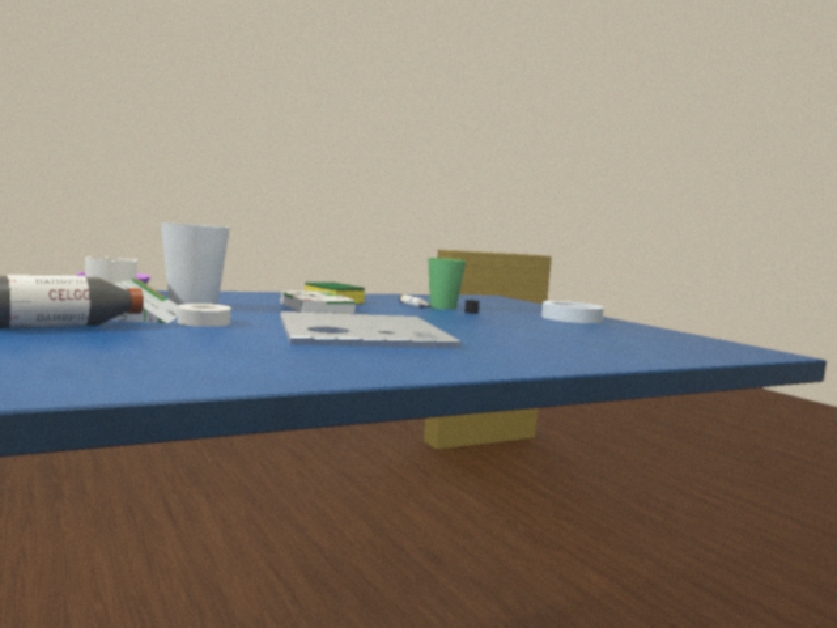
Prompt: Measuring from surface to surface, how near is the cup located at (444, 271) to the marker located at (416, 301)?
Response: 0.6 inches

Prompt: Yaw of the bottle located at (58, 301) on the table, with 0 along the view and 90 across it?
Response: 52°

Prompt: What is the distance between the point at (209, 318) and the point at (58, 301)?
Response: 6.3 inches

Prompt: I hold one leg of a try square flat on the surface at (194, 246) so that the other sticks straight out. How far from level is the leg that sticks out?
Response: 7°

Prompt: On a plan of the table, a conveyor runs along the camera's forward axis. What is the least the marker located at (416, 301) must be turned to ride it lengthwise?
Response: 29°

